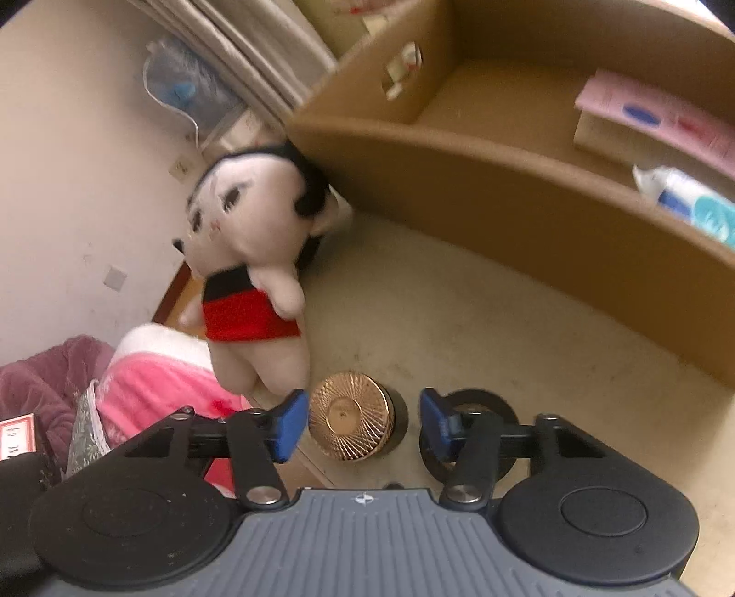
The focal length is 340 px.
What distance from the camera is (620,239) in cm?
12.2

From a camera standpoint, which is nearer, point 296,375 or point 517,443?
point 517,443

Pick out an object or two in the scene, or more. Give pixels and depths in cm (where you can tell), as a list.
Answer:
- open cardboard box [505, 193]: 15.3 cm
- pink book [657, 115]
- tape roll [496, 401]: 20.0 cm
- doll [248, 256]: 24.2 cm
- wipes pack [689, 197]

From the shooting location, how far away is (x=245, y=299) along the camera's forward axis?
0.24 metres

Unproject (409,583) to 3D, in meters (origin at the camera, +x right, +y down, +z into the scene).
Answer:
(0.007, 0.038, 0.038)

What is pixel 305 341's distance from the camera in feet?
0.86

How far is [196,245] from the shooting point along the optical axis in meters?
0.26

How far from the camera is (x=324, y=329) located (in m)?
0.28

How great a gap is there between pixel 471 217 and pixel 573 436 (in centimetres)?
15.5

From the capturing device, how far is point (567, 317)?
203 mm

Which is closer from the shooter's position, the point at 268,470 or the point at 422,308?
the point at 268,470

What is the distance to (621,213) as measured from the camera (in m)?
0.11

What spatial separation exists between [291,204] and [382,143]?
0.09 metres

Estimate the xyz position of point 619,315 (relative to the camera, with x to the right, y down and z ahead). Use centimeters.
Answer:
(16.7, -0.2, 17.9)

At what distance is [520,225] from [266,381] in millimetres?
207

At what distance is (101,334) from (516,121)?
1505 mm

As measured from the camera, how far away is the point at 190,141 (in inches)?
41.02

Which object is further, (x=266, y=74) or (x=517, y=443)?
(x=266, y=74)
